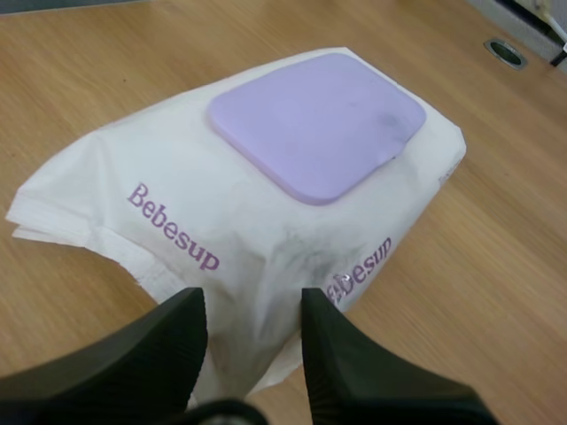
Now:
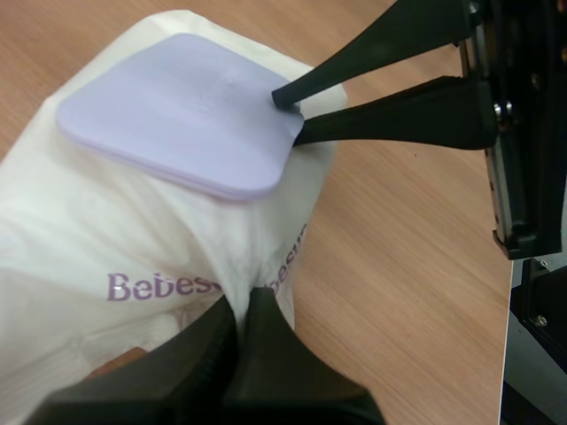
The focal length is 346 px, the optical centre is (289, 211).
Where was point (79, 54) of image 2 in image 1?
[216, 75]
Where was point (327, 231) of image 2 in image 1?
[417, 238]
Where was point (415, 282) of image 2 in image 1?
[503, 297]
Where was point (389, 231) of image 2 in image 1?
[478, 245]
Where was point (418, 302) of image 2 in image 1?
[507, 316]
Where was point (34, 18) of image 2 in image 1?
[186, 48]
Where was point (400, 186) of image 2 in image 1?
[490, 204]
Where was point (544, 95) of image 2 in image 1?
out of view
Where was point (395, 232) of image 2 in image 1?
[484, 247]
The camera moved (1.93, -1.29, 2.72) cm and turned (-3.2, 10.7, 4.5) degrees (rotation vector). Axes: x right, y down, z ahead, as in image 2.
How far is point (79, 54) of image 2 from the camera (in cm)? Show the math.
Same point in image 1: (216, 75)
Lens distortion: small
Without the rotation = (216, 75) rotated by (3.2, -10.7, -4.5) degrees = (130, 52)
Shift in x = 130 - 79 = 51 px
Pixels from centre = 130 - 289 = -159 px
Depth = (focal length * move right - pixels from centre * move ahead) / shift = (346 * 1.93 - (-159) * 2.72) / 51 = (667.78 - (-432.48)) / 51 = 1100.26 / 51 = 21.6 cm
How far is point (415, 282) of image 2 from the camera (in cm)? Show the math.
Same point in image 1: (503, 297)
Lens distortion: small
Without the rotation = (503, 297) rotated by (3.2, -10.7, -4.5) degrees = (425, 257)
Shift in y = 257 - 282 = -25 px
Pixels from centre = 257 - 211 = 46 px
Depth = (focal length * move down - pixels from centre * move ahead) / shift = (346 * (-1.29) - 46 * 2.72) / (-25) = (-446.34 - 125.12) / (-25) = -571.46 / (-25) = 22.9 cm
